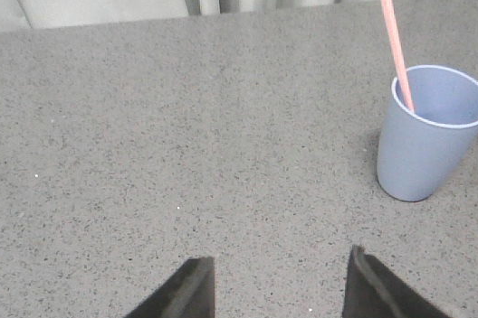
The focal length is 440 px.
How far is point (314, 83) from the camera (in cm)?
52.9
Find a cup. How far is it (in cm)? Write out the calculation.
Pixel: (425, 143)
Edges: (382, 187), (459, 71)
Span in the image = √((459 − 382)² + (187 − 71)²) = 139 px
Physical span ≈ 11.9 cm
Distance = focal length × physical span ÷ span in the image = 440 × 11.9 ÷ 139 = 37.7 cm
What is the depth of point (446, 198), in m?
0.422
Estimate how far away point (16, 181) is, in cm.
40.4
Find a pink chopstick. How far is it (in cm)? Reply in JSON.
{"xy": [404, 74], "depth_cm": 36.1}
